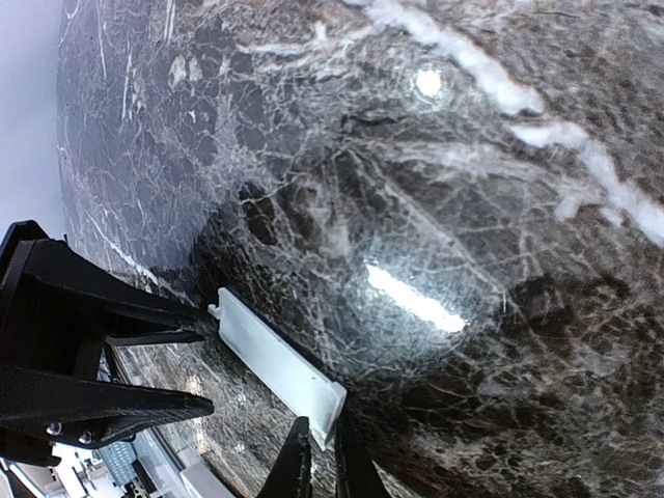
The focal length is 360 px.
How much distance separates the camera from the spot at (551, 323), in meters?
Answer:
About 0.050 meters.
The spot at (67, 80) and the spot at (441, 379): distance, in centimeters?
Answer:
About 46.0 centimeters.
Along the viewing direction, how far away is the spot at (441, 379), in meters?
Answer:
About 0.068 meters.
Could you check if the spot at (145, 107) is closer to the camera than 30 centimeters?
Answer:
Yes.
